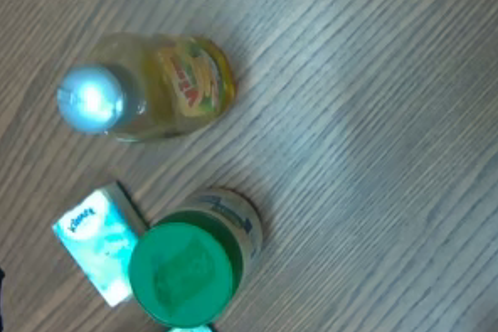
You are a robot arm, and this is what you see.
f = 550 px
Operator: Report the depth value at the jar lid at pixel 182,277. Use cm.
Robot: Roughly 32 cm from the viewpoint.
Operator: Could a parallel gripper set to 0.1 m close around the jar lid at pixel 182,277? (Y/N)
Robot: Y
